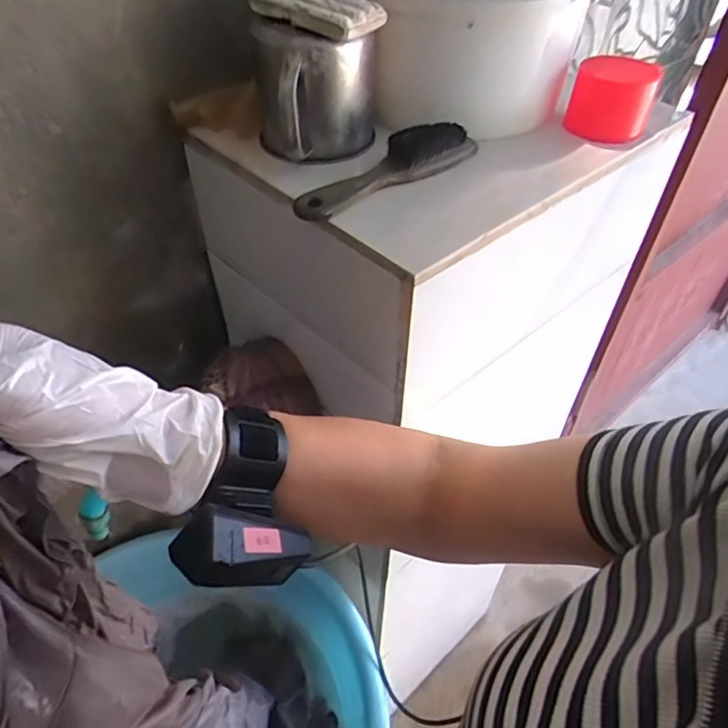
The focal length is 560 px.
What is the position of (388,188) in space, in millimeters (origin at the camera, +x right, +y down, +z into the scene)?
(17, -123, 396)

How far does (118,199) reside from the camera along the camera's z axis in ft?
1.56

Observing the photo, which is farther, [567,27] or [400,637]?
[400,637]

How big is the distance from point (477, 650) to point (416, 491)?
107.9cm

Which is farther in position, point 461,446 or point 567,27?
point 567,27

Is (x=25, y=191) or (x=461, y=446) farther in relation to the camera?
(x=25, y=191)

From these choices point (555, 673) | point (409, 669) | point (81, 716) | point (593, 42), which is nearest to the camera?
point (555, 673)

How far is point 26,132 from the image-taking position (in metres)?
0.41

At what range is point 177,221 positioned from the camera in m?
0.52

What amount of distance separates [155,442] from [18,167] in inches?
11.39

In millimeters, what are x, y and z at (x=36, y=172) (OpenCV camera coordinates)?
(-248, -145, 426)

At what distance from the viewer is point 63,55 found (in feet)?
1.29

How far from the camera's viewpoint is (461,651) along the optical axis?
1239 millimetres

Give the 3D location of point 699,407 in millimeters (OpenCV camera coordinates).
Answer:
(1107, 144, 1858)

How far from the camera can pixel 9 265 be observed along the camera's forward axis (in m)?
0.45

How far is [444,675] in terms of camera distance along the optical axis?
121.5 cm

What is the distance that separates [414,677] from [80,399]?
1193 mm

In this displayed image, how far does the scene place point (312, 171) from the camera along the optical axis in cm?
42.4

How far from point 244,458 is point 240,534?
0.04 meters

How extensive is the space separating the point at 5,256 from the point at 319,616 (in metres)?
0.53

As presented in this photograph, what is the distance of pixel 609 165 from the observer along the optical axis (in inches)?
17.56

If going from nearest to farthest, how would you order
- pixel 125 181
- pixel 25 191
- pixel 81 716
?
pixel 81 716
pixel 25 191
pixel 125 181

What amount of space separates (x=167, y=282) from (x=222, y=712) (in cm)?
40.2
